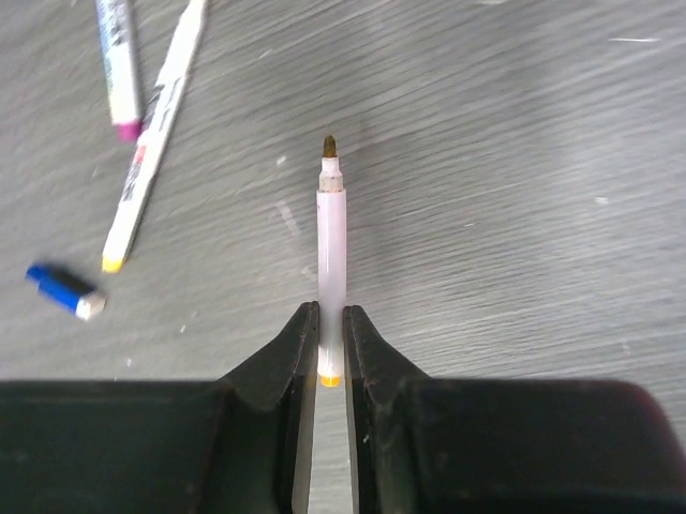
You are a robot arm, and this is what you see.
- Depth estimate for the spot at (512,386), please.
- 0.034 m
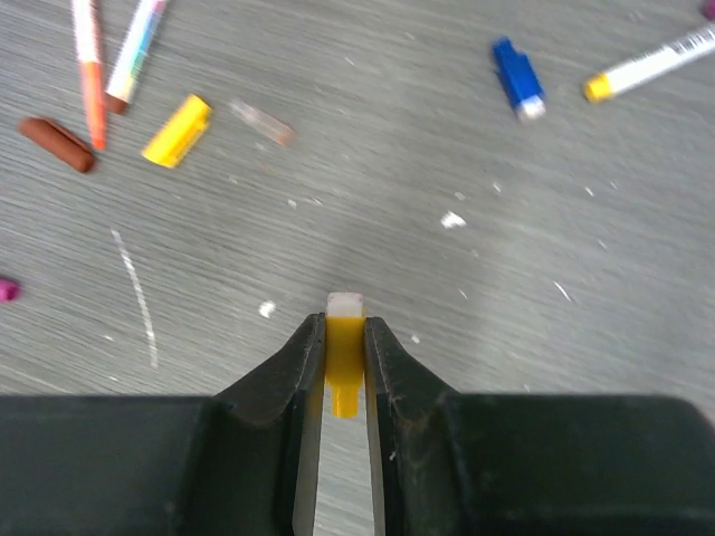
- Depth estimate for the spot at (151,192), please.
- 0.238 m
